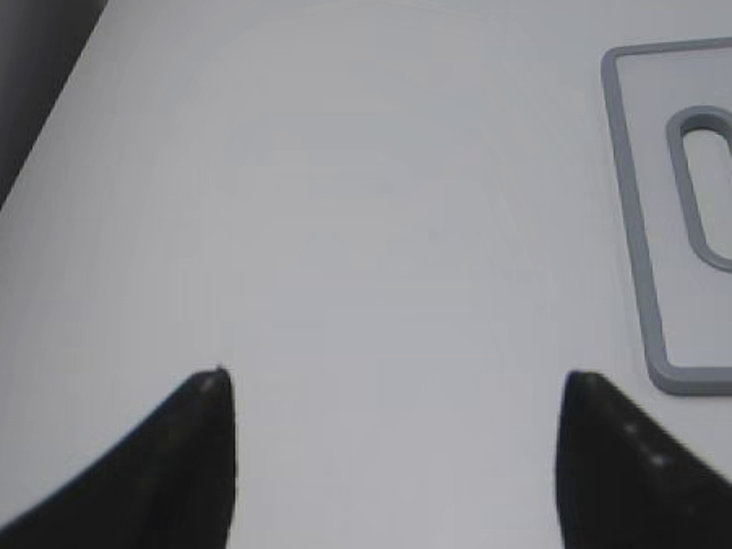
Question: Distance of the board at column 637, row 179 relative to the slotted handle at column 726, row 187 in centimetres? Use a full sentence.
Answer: The straight-line distance between the slotted handle at column 726, row 187 and the board at column 637, row 179 is 4.4 cm.

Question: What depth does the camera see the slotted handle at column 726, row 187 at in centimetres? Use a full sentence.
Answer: Along the camera's viewing axis, the slotted handle at column 726, row 187 is 40.7 cm out.

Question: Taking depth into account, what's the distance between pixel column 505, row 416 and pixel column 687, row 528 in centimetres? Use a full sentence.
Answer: The 3D distance between pixel column 505, row 416 and pixel column 687, row 528 comes to 27.5 cm.

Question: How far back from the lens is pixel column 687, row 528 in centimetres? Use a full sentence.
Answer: Pixel column 687, row 528 sits 8.8 cm from the camera.

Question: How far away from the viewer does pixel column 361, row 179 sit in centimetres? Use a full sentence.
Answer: The camera sees pixel column 361, row 179 at a depth of 46.2 cm.

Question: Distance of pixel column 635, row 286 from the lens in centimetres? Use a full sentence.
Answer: The estimated depth of pixel column 635, row 286 from the camera is 38.2 cm.

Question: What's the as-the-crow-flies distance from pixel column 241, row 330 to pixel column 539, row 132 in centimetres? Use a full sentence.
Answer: Pixel column 241, row 330 and pixel column 539, row 132 sit about 20.4 cm from each other.

